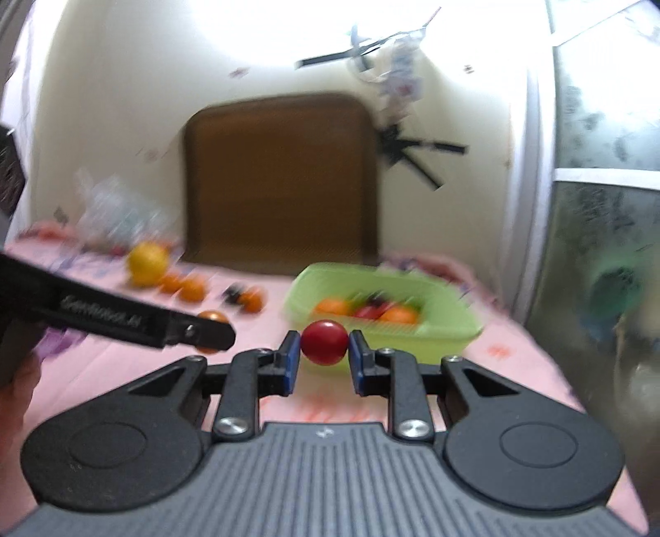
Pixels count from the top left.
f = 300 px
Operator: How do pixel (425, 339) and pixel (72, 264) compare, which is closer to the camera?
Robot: pixel (425, 339)
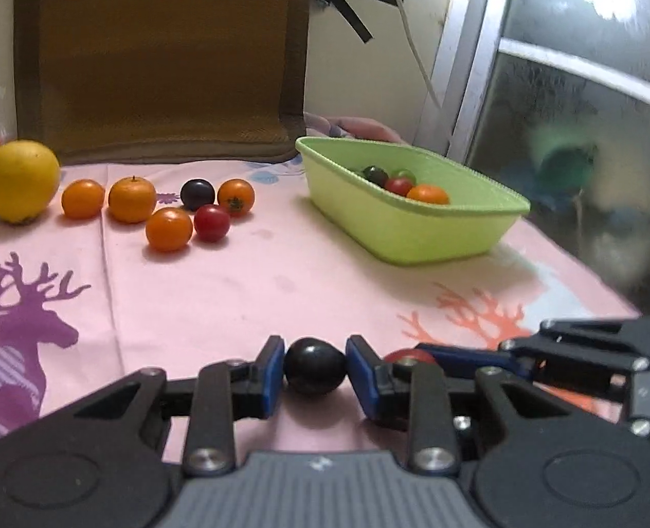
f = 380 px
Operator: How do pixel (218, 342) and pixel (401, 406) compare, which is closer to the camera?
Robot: pixel (401, 406)
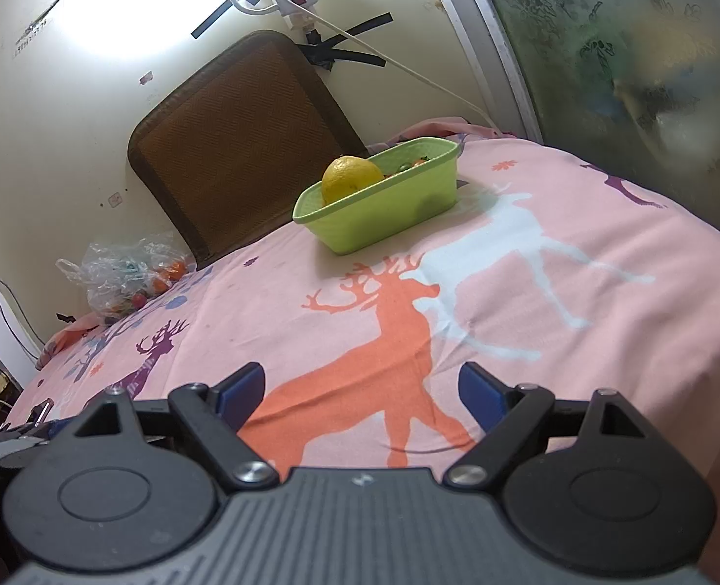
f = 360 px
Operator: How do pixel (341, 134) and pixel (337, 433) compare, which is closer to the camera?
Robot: pixel (337, 433)
